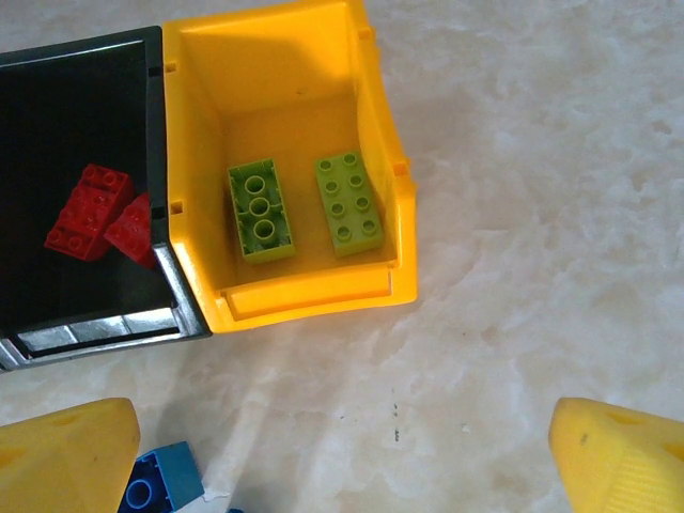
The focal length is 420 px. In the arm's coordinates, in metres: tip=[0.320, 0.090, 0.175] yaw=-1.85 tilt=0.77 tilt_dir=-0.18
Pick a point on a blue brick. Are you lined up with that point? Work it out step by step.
Blue brick: pixel (160, 486)
Spot straight below the gripper: (368, 407)
Offset right in the picture ≈ -0.105 m
Offset up in the picture ≈ -0.039 m
Picture right, in the arm's axes = (cos(yaw), sin(yaw)) = (cos(-1.85), sin(-1.85)) = (-0.276, -0.961)
Picture up, in the arm's axes = (-sin(yaw), cos(yaw)) = (0.961, -0.276)
Move = offset right × picture right + offset up × picture up = -0.105 × (-0.276, -0.961) + (-0.039) × (0.961, -0.276) = (-0.008, 0.112) m
Target = tip + move = (0.320, 0.090) + (-0.008, 0.112) = (0.312, 0.202) m
Distance to move = √((-0.008)² + 0.112²) = 0.112 m
Lined up (within 0.02 m)? 0.112 ≥ 0.02, so no
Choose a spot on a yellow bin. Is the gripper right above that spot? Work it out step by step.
Yellow bin: pixel (394, 286)
Spot straight below the gripper: (368, 407)
Offset right in the picture ≈ 0.017 m
Offset up in the picture ≈ 0.063 m
Picture right, in the arm's axes = (cos(yaw), sin(yaw)) = (cos(-1.85), sin(-1.85)) = (-0.276, -0.961)
Picture up, in the arm's axes = (-sin(yaw), cos(yaw)) = (0.961, -0.276)
Move = offset right × picture right + offset up × picture up = 0.017 × (-0.276, -0.961) + 0.063 × (0.961, -0.276) = (0.056, -0.034) m
Target = tip + move = (0.320, 0.090) + (0.056, -0.034) = (0.376, 0.056) m
Distance to move = √(0.056² + (-0.034)²) = 0.066 m
Lined up (within 0.02 m)? 0.066 ≥ 0.02, so no
